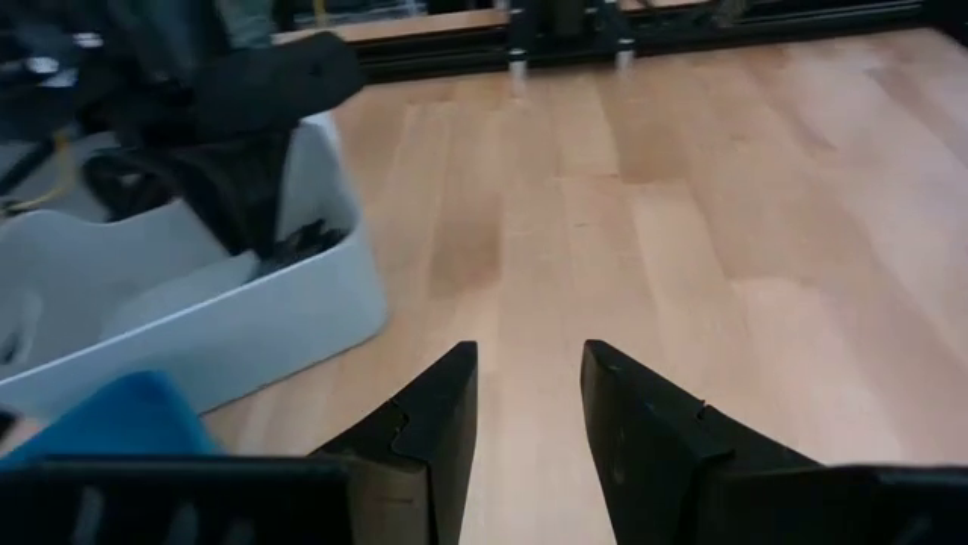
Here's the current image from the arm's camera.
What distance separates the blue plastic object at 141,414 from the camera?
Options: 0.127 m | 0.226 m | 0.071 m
0.226 m
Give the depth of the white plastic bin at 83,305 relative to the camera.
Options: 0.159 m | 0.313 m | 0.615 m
0.313 m
